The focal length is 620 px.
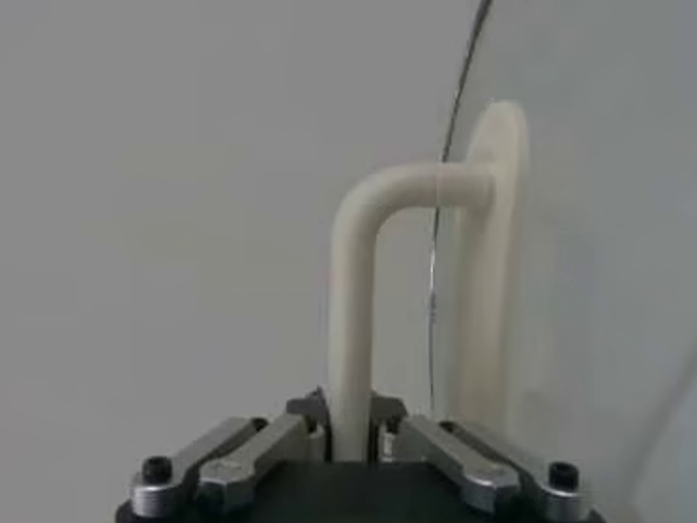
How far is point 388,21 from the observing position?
549mm

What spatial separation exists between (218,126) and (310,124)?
3.47 inches

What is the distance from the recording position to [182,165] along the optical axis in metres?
0.59

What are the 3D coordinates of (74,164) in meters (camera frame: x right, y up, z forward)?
(-0.270, 0.095, 0.592)

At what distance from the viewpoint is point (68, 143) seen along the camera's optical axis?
0.59 m

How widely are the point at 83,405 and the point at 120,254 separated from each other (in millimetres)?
183

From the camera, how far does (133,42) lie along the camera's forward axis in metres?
0.58

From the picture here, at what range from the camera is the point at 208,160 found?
1.918ft

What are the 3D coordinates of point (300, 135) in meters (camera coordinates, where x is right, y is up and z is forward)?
(-0.046, 0.117, 0.575)

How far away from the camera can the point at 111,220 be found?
59.7 cm

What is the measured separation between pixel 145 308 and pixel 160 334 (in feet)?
0.10

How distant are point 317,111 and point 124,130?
188 mm

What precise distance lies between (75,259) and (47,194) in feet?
0.23

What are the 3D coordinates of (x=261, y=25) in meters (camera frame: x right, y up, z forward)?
(-0.081, 0.217, 0.565)

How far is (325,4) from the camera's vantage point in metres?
0.55

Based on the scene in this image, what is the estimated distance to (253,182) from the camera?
1.919ft

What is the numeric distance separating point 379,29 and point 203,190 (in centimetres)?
22.0

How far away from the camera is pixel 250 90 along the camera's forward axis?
0.57 metres
